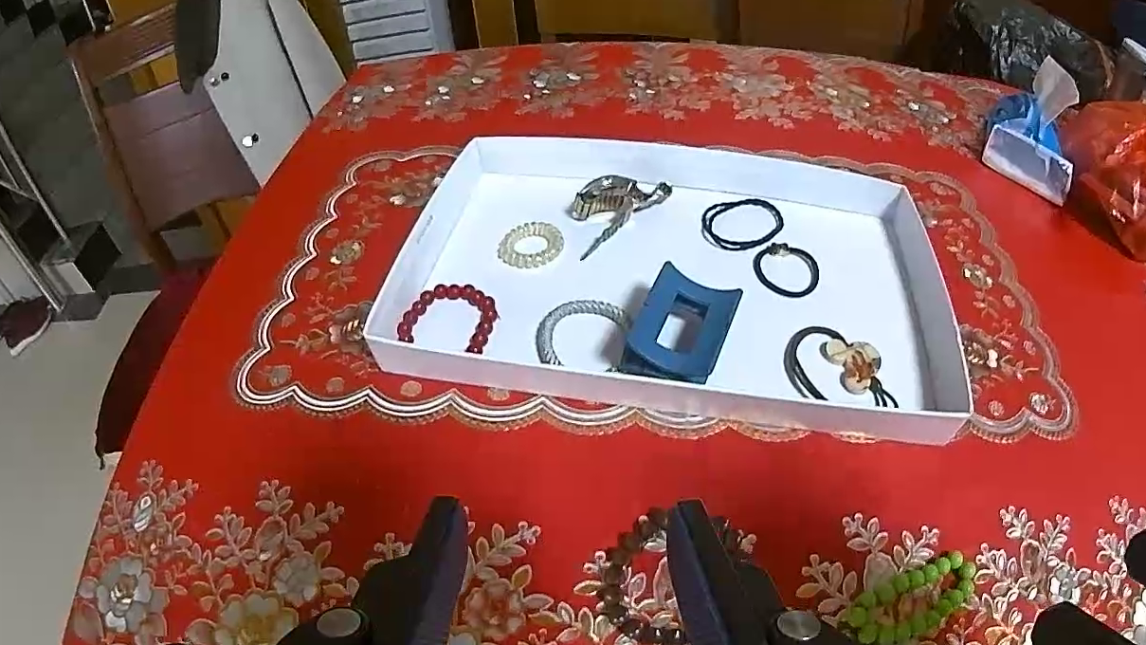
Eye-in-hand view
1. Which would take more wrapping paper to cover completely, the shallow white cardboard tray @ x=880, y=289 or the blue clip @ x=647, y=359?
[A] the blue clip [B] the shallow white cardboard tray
B
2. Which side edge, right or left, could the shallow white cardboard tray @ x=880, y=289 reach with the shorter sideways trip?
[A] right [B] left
A
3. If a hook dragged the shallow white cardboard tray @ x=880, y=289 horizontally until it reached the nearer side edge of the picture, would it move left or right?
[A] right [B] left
A
